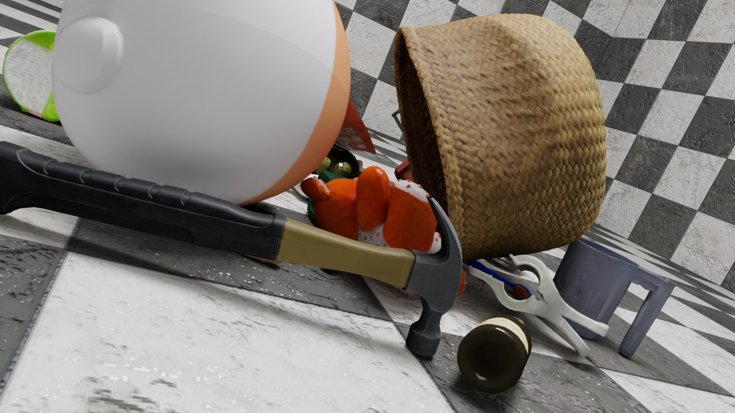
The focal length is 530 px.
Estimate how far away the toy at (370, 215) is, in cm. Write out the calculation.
Edges: (303, 193), (433, 212)
Physical size ≈ 13.5 cm
Size in pixels = √((433 − 303)² + (212 − 193)²) = 131 px
Depth = focal length × physical size ÷ size in pixels = 530 × 13.5 ÷ 131 = 54.6 cm
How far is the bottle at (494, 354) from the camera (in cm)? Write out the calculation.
Edges: (493, 316), (493, 393)
Physical size ≈ 6.5 cm
Size in pixels = 393 − 316 = 77 px
Depth = focal length × physical size ÷ size in pixels = 530 × 6.5 ÷ 77 = 44.7 cm
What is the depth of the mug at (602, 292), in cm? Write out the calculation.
Edges: (556, 271), (653, 321)
Physical size ≈ 13.4 cm
Size in pixels = √((653 − 556)² + (321 − 271)²) = 109 px
Depth = focal length × physical size ÷ size in pixels = 530 × 13.4 ÷ 109 = 65.2 cm
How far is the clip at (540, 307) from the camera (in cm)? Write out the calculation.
Edges: (486, 266), (581, 356)
Physical size ≈ 14.0 cm
Size in pixels = √((581 − 486)² + (356 − 266)²) = 131 px
Depth = focal length × physical size ÷ size in pixels = 530 × 14.0 ÷ 131 = 56.6 cm
